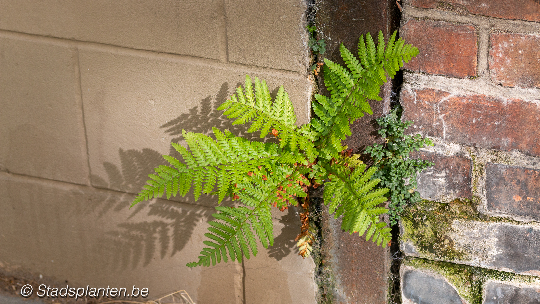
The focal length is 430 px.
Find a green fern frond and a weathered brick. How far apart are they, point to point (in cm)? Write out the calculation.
Green fern frond: pixel (212, 164), depth ≈ 53.6 cm
Weathered brick: pixel (441, 48), depth ≈ 53.9 cm
Gap in the image plane ≈ 32.5 cm
Depth gap = 53.9 − 53.6 = 0.3 cm
Straight-line distance = √(gap in the image plane² + depth gap²) = √(32.5² + 0.3²) = 32.5 cm
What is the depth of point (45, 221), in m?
0.760
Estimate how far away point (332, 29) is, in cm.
56.2
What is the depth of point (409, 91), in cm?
56.1
